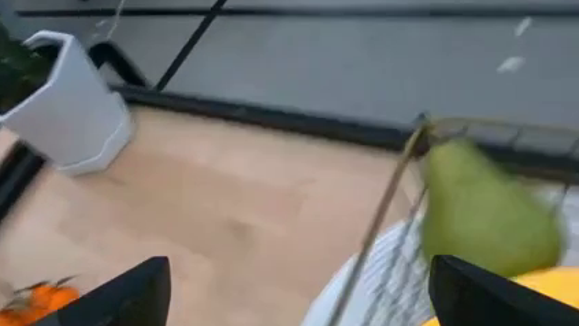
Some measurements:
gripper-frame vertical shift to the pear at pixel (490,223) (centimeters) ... 4.0 down
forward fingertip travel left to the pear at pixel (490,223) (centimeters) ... 11.9
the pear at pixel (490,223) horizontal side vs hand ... right
